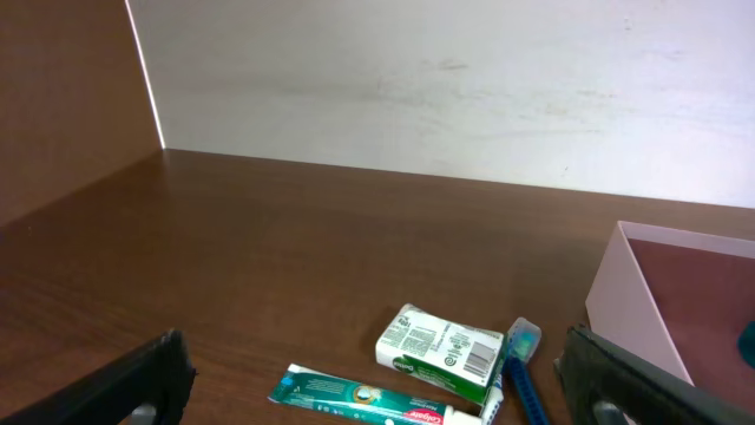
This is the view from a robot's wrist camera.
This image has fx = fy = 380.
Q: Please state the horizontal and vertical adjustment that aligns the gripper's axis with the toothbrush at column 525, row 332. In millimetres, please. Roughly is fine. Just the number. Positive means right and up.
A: 121, -153
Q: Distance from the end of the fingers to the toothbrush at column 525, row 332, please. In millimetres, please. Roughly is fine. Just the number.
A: 258
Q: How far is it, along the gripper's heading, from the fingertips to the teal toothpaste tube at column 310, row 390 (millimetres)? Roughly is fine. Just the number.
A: 115
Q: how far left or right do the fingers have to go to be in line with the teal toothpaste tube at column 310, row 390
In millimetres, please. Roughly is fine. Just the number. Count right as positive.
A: -47
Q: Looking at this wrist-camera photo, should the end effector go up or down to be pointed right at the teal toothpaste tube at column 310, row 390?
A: down
